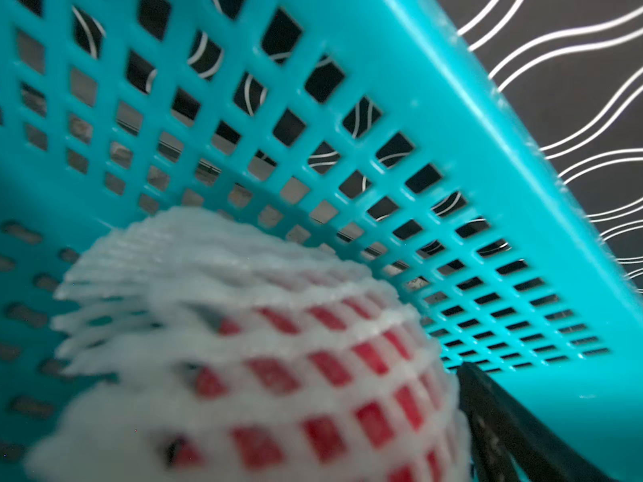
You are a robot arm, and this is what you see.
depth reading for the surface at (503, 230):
3.4in
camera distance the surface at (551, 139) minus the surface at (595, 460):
-1.1in
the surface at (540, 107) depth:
4.6in
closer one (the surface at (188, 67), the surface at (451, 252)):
the surface at (188, 67)
